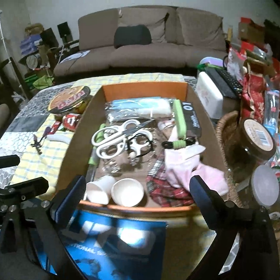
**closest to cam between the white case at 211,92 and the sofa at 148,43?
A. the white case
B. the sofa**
A

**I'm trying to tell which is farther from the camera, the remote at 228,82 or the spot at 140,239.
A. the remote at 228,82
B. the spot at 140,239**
A

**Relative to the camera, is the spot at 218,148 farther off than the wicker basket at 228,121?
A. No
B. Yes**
A

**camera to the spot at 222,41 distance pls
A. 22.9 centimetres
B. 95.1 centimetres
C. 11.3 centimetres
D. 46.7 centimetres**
B

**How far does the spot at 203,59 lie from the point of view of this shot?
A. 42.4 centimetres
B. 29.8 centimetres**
A

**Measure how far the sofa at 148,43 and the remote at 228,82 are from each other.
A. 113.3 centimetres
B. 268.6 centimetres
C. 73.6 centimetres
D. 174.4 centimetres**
A

